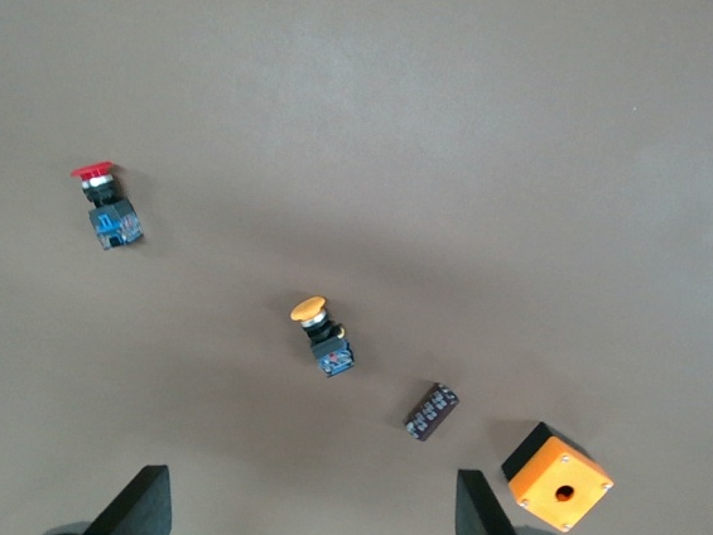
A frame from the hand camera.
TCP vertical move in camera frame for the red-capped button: up
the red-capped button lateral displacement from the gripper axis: 22.2cm to the left
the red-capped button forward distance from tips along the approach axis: 30.9cm
